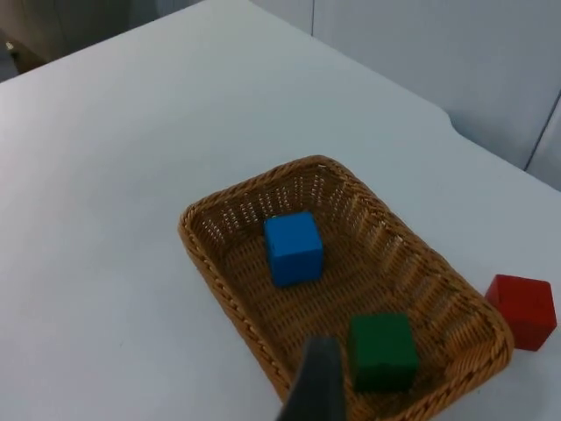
The translation of the wicker basket at (380,267) that puts it where the red cube at (522,300) is, in camera coordinates, is 116 millimeters right, 24 millimeters down and 61 millimeters back.
Since the blue cube at (294,249) won't move, the green cube at (380,344) must go to the left in the image to meet it.
the on-screen vertical direction for getting the green cube at (380,344) to the blue cube at (294,249) is up
